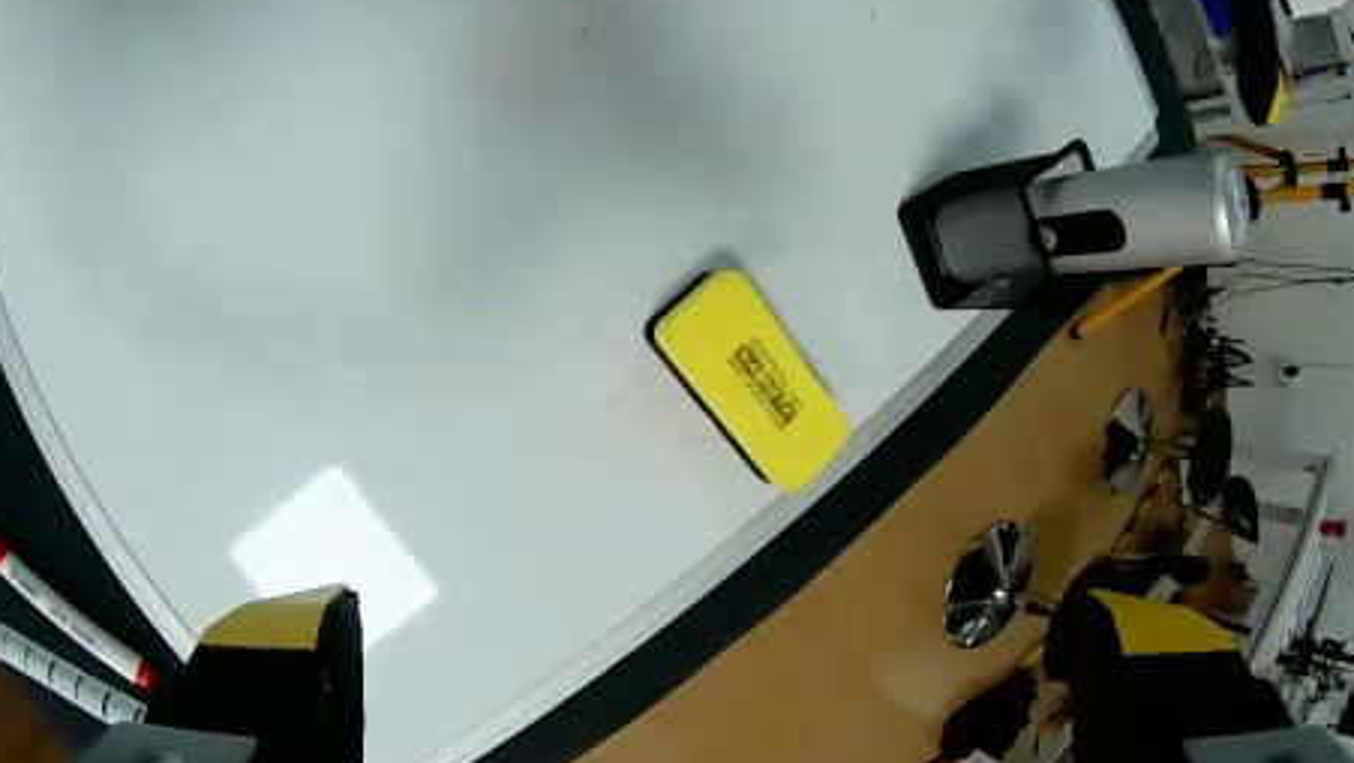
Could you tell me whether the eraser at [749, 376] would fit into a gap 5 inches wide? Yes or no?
yes
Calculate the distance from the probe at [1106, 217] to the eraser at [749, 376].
Somewhere around 18.2 centimeters.
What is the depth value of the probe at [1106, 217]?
Around 24.4 centimeters.
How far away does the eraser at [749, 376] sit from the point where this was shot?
The depth is 29.2 centimeters.
